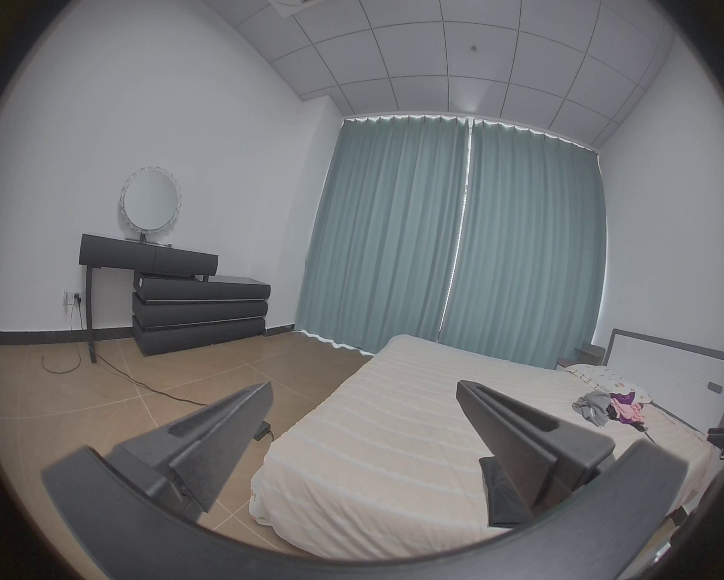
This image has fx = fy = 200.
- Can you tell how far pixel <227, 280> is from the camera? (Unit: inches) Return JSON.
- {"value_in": 61.6}
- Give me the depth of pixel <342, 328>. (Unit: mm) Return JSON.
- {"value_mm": 2207}
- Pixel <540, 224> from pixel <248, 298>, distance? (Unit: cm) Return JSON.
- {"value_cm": 290.4}
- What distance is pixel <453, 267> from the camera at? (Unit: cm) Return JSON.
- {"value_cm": 180.8}
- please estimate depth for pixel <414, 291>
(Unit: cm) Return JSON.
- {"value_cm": 194.1}
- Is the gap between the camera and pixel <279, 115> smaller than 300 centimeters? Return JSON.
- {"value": true}
